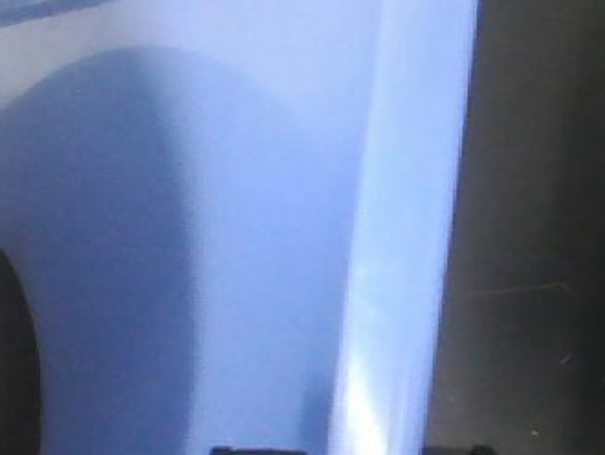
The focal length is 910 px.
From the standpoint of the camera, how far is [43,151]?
21.5 centimetres

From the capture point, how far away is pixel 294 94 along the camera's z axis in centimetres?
16.5

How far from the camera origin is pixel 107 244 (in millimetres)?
198

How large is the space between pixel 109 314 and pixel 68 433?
2.7 centimetres

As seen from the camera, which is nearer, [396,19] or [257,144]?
[396,19]

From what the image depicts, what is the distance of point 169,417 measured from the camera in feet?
0.585

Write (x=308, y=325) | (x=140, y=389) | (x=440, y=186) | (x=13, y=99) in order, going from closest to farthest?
(x=440, y=186) < (x=308, y=325) < (x=140, y=389) < (x=13, y=99)

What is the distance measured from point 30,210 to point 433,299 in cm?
14.4

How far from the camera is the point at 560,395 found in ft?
1.102

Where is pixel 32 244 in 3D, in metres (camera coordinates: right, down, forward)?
(-0.062, 0.004, 0.214)

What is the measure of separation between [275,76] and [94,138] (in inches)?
2.15

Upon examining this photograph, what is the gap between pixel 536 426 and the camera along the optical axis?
337 mm

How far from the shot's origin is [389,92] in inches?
3.89

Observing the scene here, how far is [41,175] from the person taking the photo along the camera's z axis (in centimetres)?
21.5

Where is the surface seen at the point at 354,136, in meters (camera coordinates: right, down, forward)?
(0.009, -0.015, 0.154)

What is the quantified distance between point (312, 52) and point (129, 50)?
51 mm

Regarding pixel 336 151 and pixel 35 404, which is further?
pixel 35 404

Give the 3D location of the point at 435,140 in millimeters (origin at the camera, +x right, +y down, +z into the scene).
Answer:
(14, -9, 97)

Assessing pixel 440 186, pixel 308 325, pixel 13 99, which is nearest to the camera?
pixel 440 186

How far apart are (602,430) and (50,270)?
214 mm

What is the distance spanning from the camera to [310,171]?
0.530 ft

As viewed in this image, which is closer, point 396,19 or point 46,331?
point 396,19
